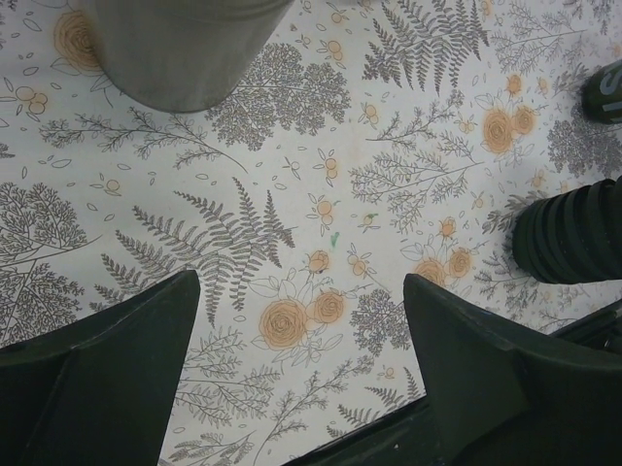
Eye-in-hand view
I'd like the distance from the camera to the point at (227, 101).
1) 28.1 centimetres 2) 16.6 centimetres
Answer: 1
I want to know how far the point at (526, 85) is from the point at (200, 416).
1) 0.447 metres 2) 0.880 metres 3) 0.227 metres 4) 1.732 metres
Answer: 1
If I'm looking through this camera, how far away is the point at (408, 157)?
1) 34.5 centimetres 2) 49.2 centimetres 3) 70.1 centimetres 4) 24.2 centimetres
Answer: 1
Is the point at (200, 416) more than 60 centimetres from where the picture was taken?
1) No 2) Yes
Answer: 1
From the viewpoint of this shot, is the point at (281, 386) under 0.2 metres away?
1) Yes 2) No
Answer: 2
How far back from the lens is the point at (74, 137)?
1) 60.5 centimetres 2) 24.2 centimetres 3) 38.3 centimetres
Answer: 2
